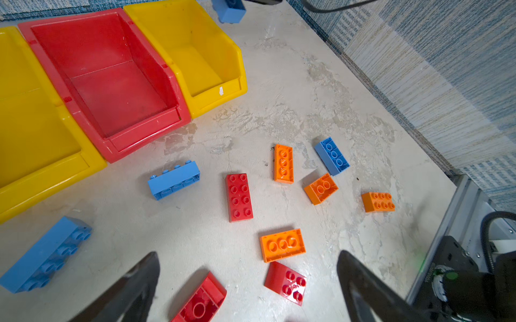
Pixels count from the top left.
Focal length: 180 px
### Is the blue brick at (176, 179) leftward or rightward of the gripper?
Relative to the gripper, the blue brick at (176, 179) is on the left.

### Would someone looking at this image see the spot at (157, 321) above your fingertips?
No.

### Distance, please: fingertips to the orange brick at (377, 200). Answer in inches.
Distance from the claw tips to the orange brick at (377, 200) is estimated at 12.8 inches.

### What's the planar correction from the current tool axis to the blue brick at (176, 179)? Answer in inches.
The in-plane displacement from the gripper axis to the blue brick at (176, 179) amounts to 3.7 inches left and 1.7 inches down.

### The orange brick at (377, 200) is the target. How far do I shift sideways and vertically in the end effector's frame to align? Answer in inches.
The sideways and vertical offset from the gripper's axis to the orange brick at (377, 200) is 9.0 inches right and 4.9 inches down.

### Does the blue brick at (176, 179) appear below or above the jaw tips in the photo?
In the photo, the blue brick at (176, 179) is above the jaw tips.

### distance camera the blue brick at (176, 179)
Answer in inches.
In camera coordinates, the blue brick at (176, 179) has a depth of 9.2 inches.

